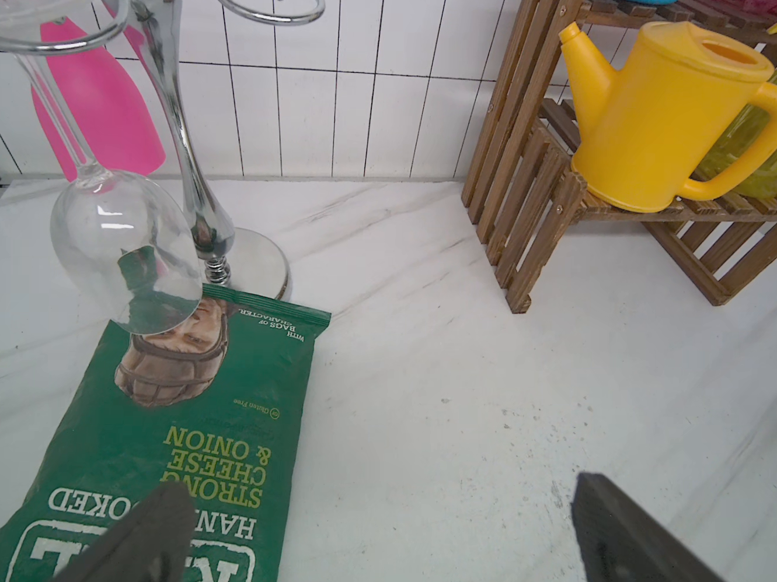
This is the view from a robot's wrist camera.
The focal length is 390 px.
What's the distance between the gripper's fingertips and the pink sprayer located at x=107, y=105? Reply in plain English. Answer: From the end effector fingertips to the pink sprayer located at x=107, y=105 it is 35.2 centimeters.
